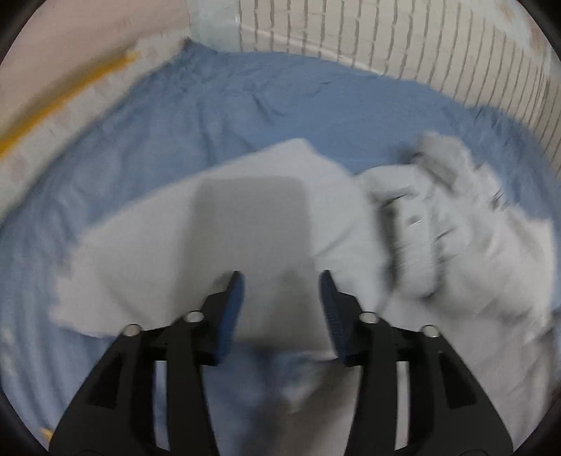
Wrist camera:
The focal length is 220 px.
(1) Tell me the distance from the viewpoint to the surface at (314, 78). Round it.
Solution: Approx. 53 centimetres.
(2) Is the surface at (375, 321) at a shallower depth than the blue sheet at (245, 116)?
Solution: Yes.
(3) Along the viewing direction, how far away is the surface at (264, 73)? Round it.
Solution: Approx. 55 centimetres.
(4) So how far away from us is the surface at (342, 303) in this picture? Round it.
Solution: Approx. 9 centimetres.
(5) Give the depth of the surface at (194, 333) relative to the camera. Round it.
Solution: Approx. 7 centimetres.
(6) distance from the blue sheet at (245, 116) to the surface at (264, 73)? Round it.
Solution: Approx. 29 centimetres.
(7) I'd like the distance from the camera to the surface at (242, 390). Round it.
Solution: Approx. 15 centimetres.
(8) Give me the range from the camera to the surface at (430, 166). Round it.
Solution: Approx. 26 centimetres.
